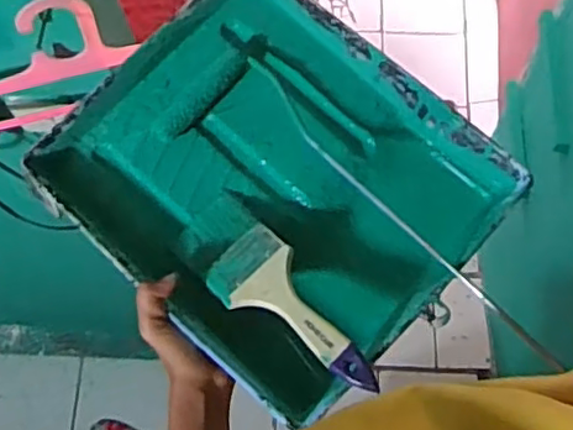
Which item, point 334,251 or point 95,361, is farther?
point 95,361

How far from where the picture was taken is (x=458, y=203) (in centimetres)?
66.3

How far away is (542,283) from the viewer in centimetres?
182.0

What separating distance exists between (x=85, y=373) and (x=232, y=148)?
1775 millimetres

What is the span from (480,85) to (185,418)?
7.675 feet

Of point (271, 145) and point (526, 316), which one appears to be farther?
point (526, 316)

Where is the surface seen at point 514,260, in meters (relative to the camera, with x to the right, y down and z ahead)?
(0.595, 0.118, 1.932)

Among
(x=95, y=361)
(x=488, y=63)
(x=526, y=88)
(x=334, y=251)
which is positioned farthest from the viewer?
(x=488, y=63)

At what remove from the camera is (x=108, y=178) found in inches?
26.22

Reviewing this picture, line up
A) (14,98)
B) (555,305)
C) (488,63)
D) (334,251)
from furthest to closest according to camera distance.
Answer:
(488,63), (555,305), (14,98), (334,251)

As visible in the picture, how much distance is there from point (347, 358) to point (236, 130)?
0.239 m

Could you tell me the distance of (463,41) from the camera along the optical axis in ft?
9.098

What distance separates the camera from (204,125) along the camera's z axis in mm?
680

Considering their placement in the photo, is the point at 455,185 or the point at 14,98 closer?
the point at 455,185

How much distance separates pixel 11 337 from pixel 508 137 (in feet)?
5.429

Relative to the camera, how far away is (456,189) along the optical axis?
664mm

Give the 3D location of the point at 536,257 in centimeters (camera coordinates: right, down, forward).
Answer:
(62.1, 10.6, 183.8)

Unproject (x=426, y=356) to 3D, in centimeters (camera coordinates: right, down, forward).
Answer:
(44.5, 44.9, 234.3)

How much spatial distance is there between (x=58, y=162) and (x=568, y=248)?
1361 millimetres

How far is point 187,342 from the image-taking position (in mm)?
585

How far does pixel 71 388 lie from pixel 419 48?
175.8cm

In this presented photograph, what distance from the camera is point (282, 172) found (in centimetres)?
66.4

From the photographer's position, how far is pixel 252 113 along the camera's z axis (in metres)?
0.679
